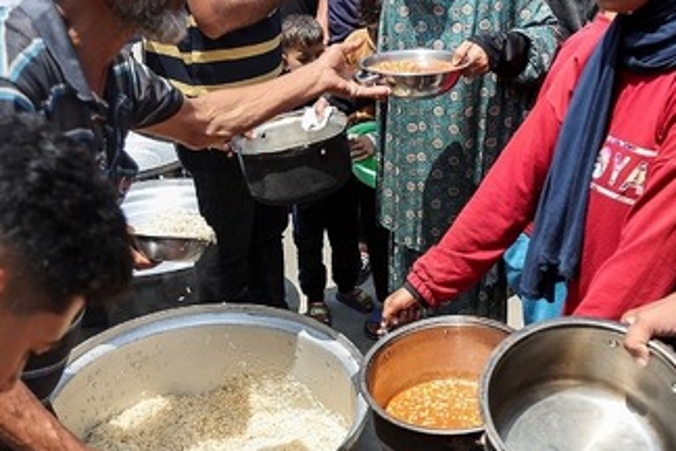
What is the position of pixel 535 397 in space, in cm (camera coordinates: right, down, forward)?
(49, 43, 209)

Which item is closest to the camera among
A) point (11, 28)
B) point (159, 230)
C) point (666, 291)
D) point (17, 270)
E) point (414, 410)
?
point (17, 270)

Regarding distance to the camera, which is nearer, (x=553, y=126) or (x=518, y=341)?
(x=518, y=341)

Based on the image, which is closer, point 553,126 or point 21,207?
point 21,207

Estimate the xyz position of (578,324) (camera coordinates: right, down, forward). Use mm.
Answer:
(578, 239, 2034)

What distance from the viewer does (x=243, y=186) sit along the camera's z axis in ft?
13.0

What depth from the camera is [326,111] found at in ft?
12.4

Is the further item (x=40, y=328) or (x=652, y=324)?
(x=652, y=324)

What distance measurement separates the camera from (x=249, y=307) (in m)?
3.55

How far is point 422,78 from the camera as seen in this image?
116 inches

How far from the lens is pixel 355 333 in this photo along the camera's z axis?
473cm

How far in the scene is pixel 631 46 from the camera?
2317 mm

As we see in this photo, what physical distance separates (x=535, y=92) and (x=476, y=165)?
419 mm

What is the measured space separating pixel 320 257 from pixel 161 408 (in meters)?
1.44

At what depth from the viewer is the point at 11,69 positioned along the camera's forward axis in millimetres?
1747

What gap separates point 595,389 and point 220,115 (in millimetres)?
1563

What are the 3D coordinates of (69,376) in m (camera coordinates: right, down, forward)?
(-1.02, 0.58, 3.20)

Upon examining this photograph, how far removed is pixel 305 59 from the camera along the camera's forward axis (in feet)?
15.2

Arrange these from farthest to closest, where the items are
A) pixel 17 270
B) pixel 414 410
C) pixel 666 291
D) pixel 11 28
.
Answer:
pixel 414 410, pixel 666 291, pixel 11 28, pixel 17 270

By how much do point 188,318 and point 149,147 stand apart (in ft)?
7.30

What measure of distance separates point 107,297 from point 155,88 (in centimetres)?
136

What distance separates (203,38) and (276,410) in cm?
165

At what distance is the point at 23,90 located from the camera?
5.76 ft
